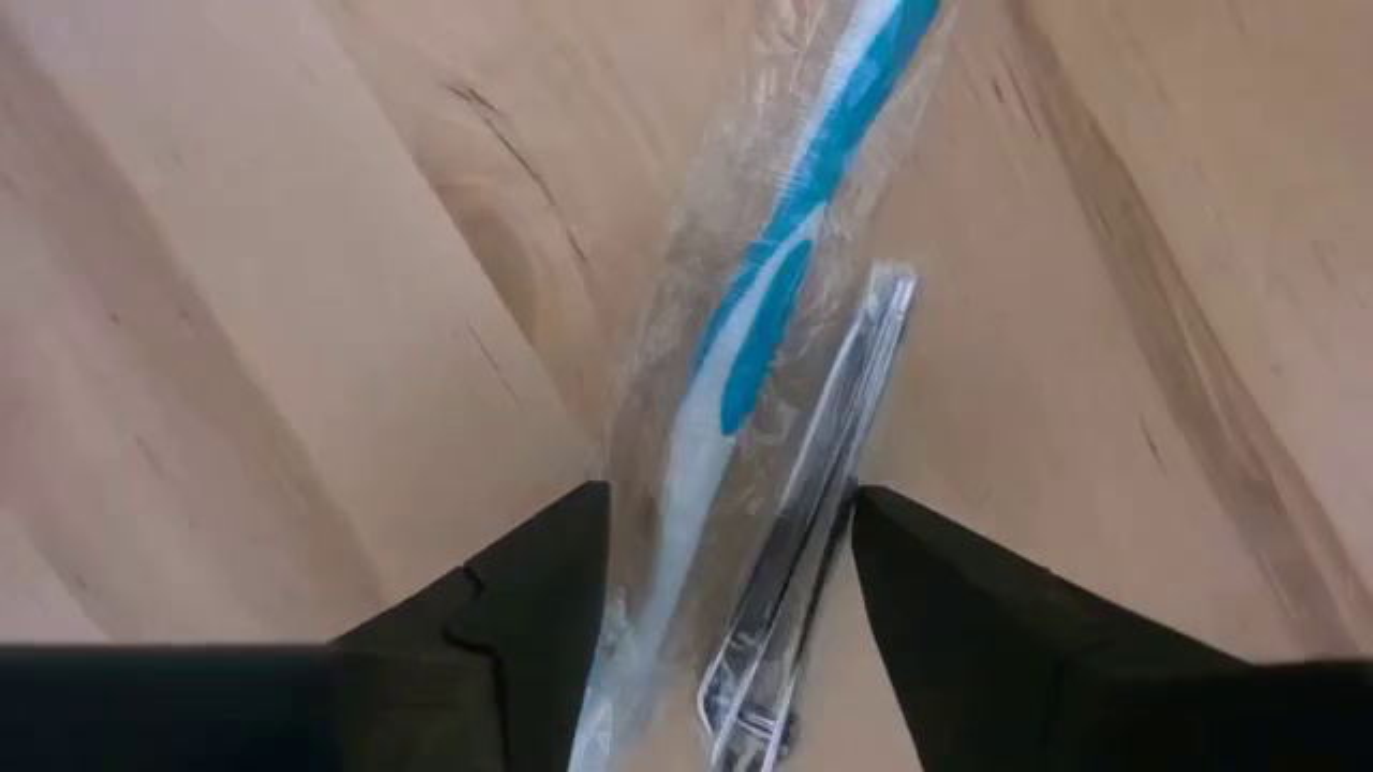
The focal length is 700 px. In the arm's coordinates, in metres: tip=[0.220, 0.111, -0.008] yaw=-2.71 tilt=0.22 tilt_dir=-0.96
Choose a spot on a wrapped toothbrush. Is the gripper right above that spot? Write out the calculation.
Wrapped toothbrush: at (749, 363)
Going straight down, the gripper lands at: (746, 499)
Error right in the picture ≈ 0.000 m
Error up in the picture ≈ 0.022 m
Picture right, in the arm's axes = (cos(yaw), sin(yaw)) = (cos(-2.71), sin(-2.71)) = (-0.908, -0.418)
Picture up, in the arm's axes = (-sin(yaw), cos(yaw)) = (0.418, -0.908)
Move = error right · picture right + error up · picture up = 0.000 · (-0.908, -0.418) + 0.022 · (0.418, -0.908) = (0.009, -0.020) m
New position = tip + move = (0.220, 0.111) + (0.009, -0.020) = (0.229, 0.091) m
Length of the move = √(0.009² + (-0.020)²) = 0.022 m
Lined up (within 0.02 m)? 0.022 ≥ 0.02, so no
